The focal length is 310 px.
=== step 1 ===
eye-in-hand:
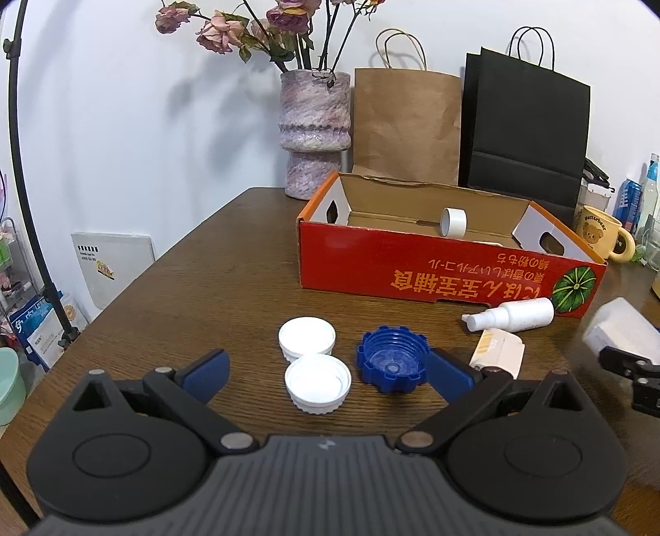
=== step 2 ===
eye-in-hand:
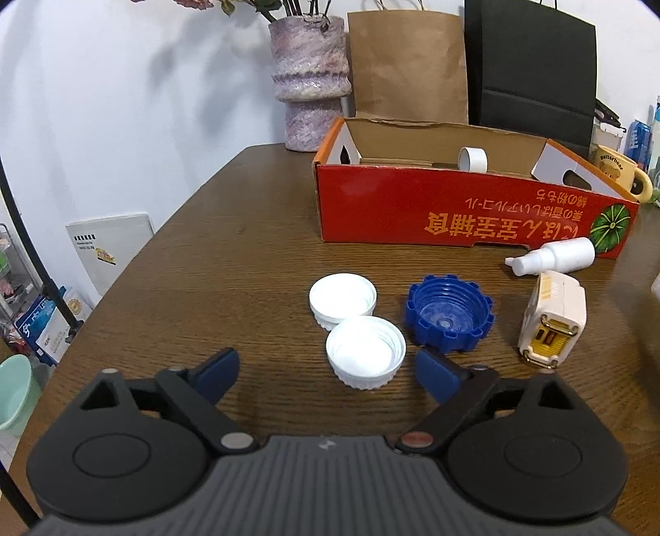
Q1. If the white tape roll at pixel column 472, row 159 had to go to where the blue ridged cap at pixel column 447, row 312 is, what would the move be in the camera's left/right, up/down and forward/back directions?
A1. left 4 inches; down 7 inches; back 7 inches

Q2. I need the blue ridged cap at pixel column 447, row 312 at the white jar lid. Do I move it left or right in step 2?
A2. left

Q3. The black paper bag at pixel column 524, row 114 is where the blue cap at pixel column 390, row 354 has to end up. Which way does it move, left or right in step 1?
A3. right

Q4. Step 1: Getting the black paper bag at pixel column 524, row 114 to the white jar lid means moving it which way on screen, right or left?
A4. left

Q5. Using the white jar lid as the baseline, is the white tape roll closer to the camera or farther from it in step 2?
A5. farther

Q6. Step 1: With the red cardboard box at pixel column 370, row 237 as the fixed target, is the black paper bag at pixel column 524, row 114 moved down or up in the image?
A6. down

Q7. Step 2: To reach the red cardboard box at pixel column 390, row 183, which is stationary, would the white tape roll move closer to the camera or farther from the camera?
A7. closer

